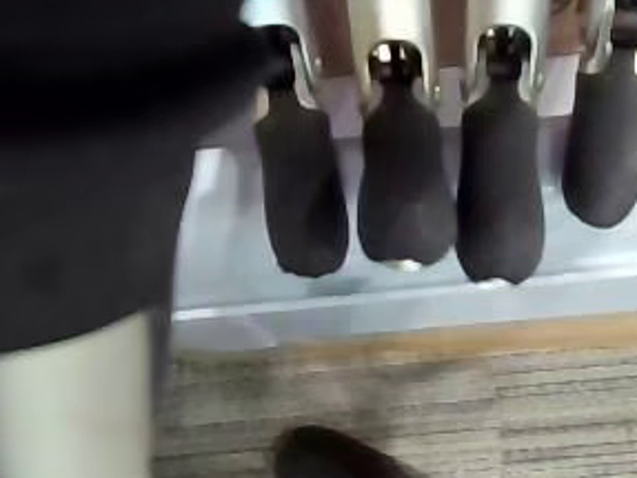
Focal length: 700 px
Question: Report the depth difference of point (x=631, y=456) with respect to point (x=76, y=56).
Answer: It's 0.475 m deeper.

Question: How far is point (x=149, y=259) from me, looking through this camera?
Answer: The camera is 0.074 m from point (x=149, y=259).

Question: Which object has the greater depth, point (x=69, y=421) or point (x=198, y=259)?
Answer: Point (x=198, y=259), it's more distant.

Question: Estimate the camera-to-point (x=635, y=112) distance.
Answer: Estimated at 0.106 m.

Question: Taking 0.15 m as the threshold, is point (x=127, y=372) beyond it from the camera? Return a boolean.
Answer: false

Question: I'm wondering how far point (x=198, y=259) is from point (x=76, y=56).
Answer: They're about 0.086 m apart.

